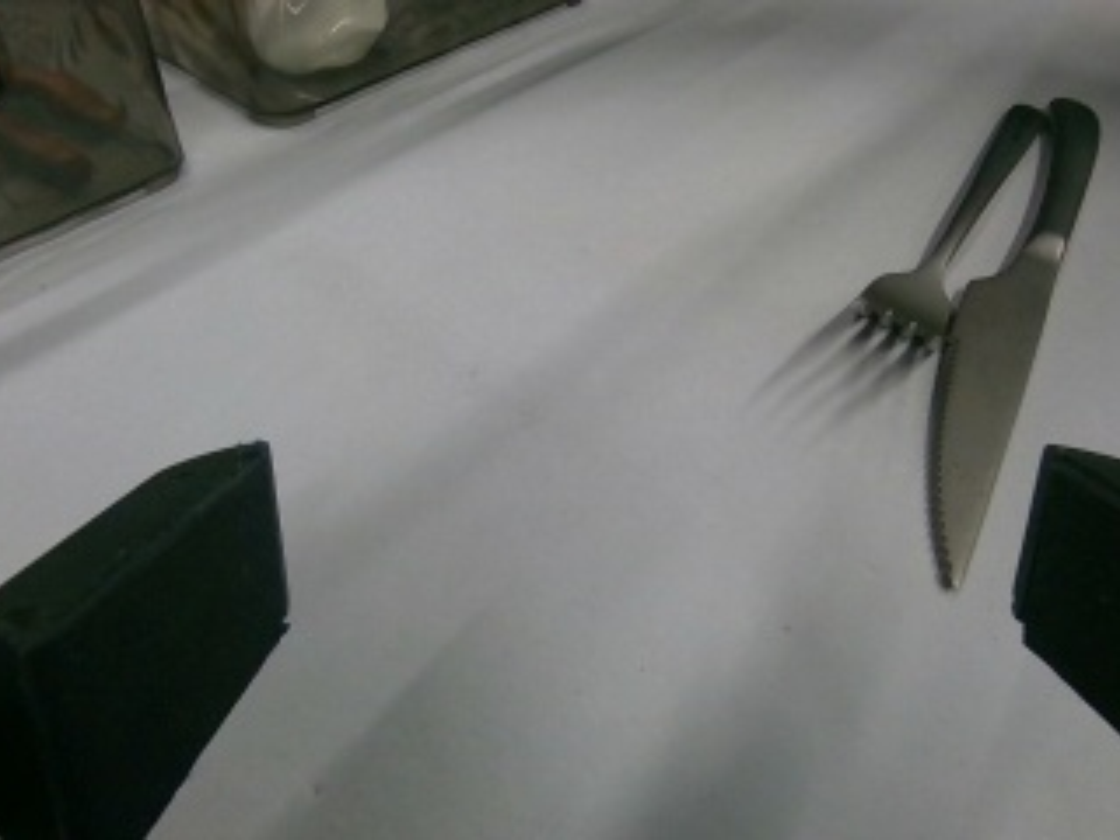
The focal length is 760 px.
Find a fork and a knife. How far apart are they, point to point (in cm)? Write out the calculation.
Fork: at (904, 302), depth ≈ 19.4 cm
Knife: at (992, 348), depth ≈ 18.8 cm
Gap in the image plane ≈ 2.3 cm
Depth gap = 19.4 − 18.8 = 0.6 cm
Total distance = √(gap in the image plane² + depth gap²) = √(2.3² + 0.6²) = 2.4 cm
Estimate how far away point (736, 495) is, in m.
0.15
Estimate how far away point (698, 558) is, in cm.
14.4
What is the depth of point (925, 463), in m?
0.17
